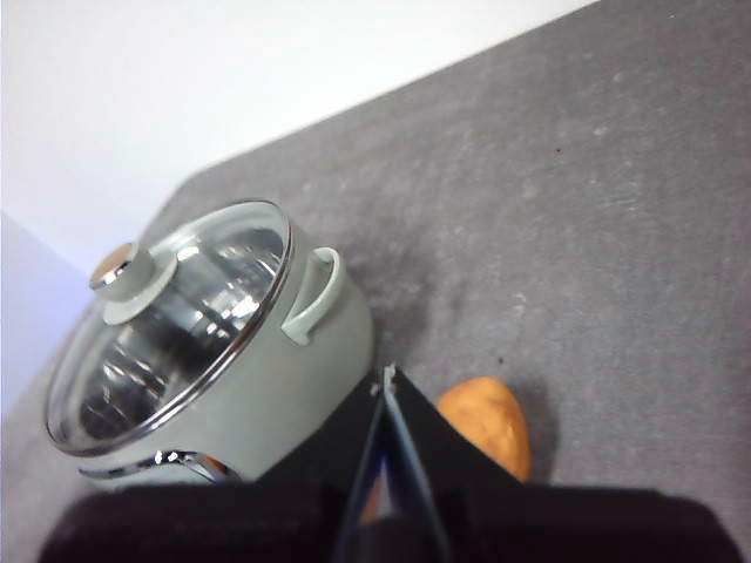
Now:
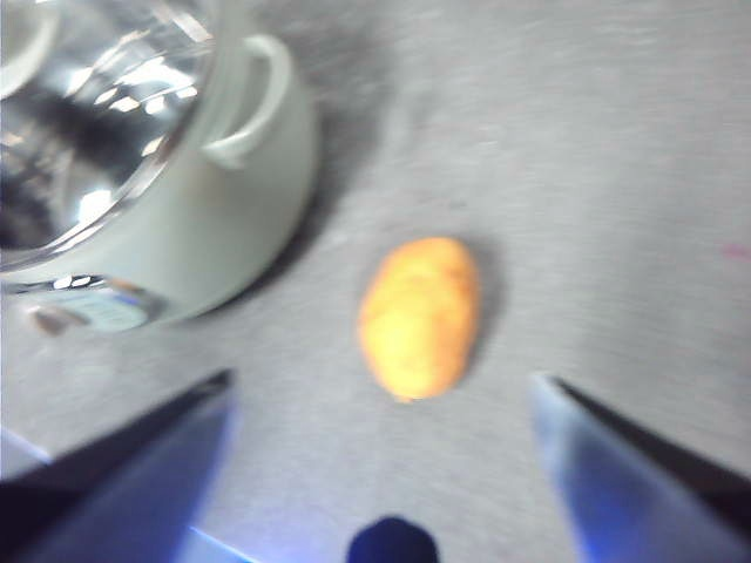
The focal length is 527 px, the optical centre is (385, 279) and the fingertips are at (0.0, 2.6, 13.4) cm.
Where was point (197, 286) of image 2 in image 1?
[269, 459]
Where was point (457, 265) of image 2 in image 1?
[496, 396]
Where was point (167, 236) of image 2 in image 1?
[246, 407]
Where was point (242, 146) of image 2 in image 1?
[308, 321]
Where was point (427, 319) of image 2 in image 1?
[478, 444]
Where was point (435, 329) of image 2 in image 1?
[487, 452]
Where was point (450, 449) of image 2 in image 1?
out of view
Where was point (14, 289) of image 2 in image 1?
[110, 474]
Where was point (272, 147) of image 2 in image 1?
[334, 326]
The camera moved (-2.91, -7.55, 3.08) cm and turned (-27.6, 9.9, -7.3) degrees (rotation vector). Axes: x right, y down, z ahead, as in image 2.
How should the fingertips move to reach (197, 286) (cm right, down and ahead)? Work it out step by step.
In image 1: (269, 459)
Lens distortion: small
Without the rotation = (269, 459) rotated by (27.6, -9.9, 7.3) degrees = (168, 178)
Shift in y = 178 - 286 = -108 px
Pixels from centre = 178 - 279 = -101 px
Depth = (focal length * move down - pixels from centre * move ahead) / shift = (527 * (-7.55) - (-101) * 3.08) / (-108) = (-3978.85 - (-311.08)) / (-108) = -3667.77 / (-108) = 34.0 cm
Right of the camera = (x - centre x) * depth / focal length = (197 - 385) * 34.0 / 527 = -12.1 cm
Down from the camera = (y - centre y) * depth / focal length = (286 - 279) * 34.0 / 527 = 0.5 cm
From the fingertips = (right, down, depth) - fingertips = (-12.1, 0.5, 34.0) - (0.0, 2.6, 13.4) = (-12.1, -2.1, 20.6) cm
Between the fingers? no
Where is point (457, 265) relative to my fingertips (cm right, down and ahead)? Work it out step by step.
In image 1: (496, 396)
Lens distortion: small
Without the rotation = (496, 396) rotated by (27.6, -9.9, 7.3) degrees = (403, 145)
Shift in y = 145 - 265 = -120 px
Pixels from centre = 145 - 279 = -134 px
Depth = (focal length * move down - pixels from centre * move ahead) / shift = (527 * (-7.55) - (-134) * 3.08) / (-120) = (-3978.85 - (-412.72)) / (-120) = -3566.13 / (-120) = 29.7 cm
Right of the camera = (x - centre x) * depth / focal length = (457 - 385) * 29.7 / 527 = 4.1 cm
Down from the camera = (y - centre y) * depth / focal length = (265 - 279) * 29.7 / 527 = -0.8 cm
From the fingertips = (right, down, depth) - fingertips = (4.1, -0.8, 29.7) - (0.0, 2.6, 13.4) = (4.1, -3.4, 16.3) cm
Between the fingers? no
